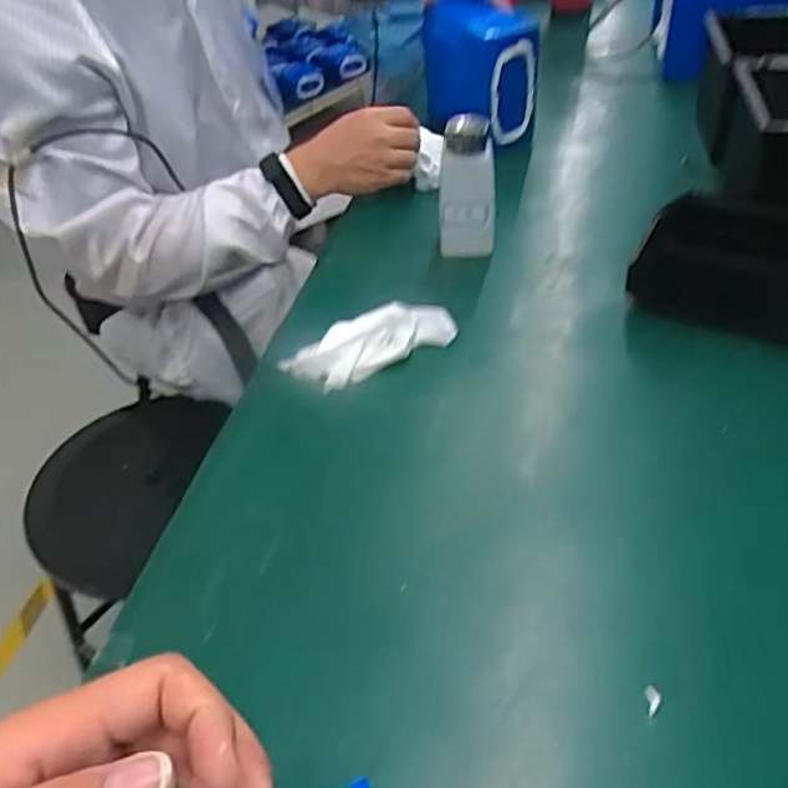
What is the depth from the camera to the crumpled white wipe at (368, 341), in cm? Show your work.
Edges: (291, 376), (447, 311)
Real size across the line of sight ≈ 15.2 cm
Size in the image = √((447 - 291)² + (376 - 311)²) = 169 px
Focal length ≈ 730 px
Distance = focal length · real size / size in the image = 730 · 15.2 / 169 = 65.7 cm
